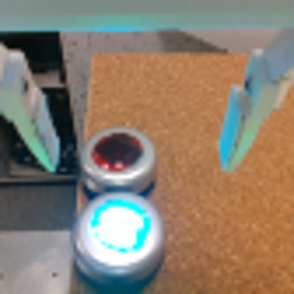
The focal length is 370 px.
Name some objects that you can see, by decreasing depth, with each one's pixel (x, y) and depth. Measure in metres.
- silver button with red top: [117, 159]; 0.305 m
- silver push button light: [117, 236]; 0.256 m

